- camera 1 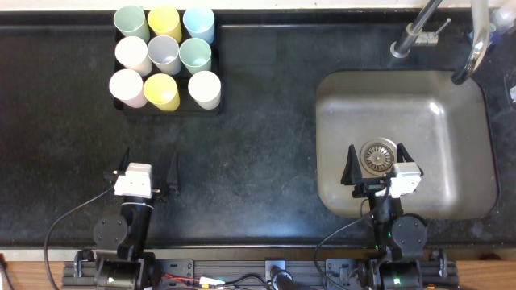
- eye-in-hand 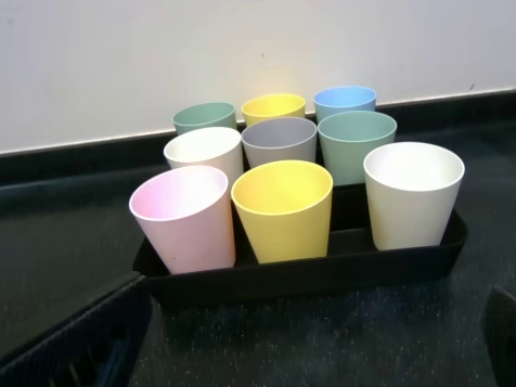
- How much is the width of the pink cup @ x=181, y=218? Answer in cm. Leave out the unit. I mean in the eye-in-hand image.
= 6.5
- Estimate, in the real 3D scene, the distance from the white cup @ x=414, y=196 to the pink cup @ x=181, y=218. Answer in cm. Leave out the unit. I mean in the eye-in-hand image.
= 16.2
